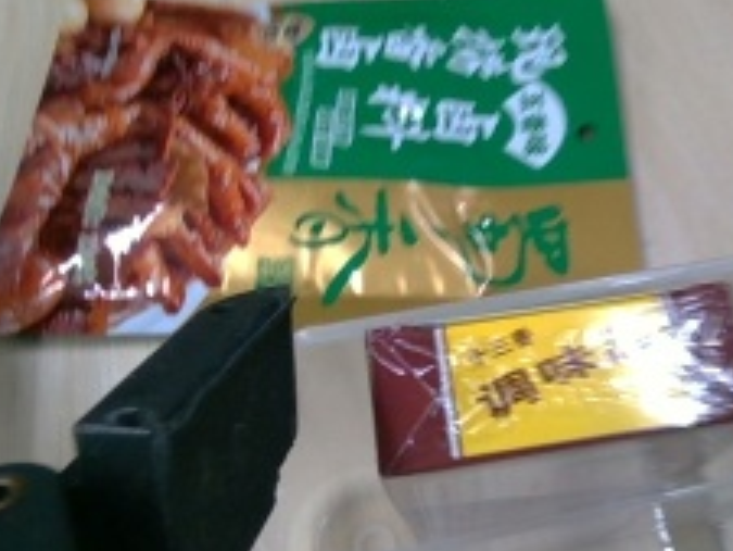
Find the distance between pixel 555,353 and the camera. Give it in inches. 4.1 in.
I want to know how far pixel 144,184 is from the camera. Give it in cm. Roughly 27.2 cm from the viewpoint.
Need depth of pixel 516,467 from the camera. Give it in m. Roughly 0.104 m.
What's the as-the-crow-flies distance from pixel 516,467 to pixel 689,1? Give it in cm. Around 28.7 cm, point to point.
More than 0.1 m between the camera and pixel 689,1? yes
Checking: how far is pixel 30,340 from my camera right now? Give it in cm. Pixel 30,340 sits about 26.0 cm away.
